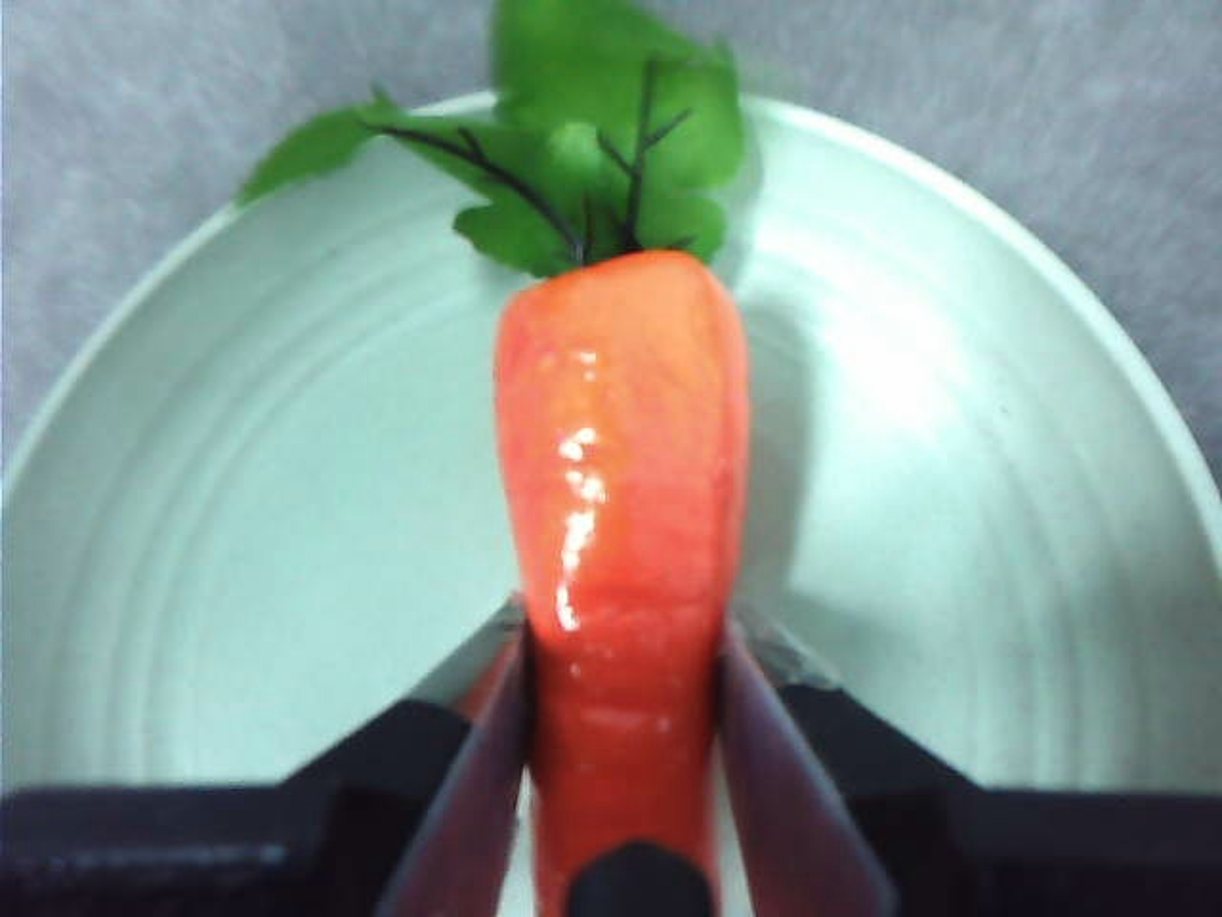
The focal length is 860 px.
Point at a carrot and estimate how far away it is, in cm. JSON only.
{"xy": [621, 354], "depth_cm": 12.1}
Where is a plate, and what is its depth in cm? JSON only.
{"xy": [256, 530], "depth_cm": 16.9}
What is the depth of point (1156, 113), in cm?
16.2
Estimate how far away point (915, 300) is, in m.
0.145
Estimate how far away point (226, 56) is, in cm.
21.2
